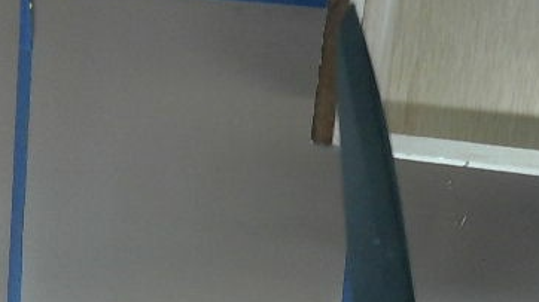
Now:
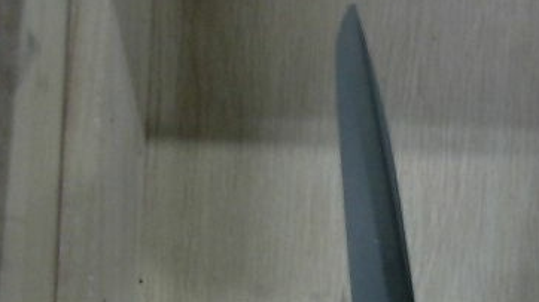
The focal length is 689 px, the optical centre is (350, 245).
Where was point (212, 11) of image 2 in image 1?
out of view
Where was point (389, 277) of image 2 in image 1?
moved
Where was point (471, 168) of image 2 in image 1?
out of view
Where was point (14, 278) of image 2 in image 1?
out of view
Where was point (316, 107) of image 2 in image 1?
out of view
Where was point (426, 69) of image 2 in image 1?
out of view
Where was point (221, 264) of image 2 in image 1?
out of view
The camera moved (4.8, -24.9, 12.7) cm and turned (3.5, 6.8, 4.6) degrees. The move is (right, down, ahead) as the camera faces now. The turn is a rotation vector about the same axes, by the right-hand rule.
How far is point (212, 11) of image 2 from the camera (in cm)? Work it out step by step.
Same point in image 1: out of view, so can't triangulate
Estimated depth ≈ 21.6 cm
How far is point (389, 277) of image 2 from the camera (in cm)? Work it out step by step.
Same point in image 1: it moved, so can't triangulate
Estimated depth ≈ 14.4 cm
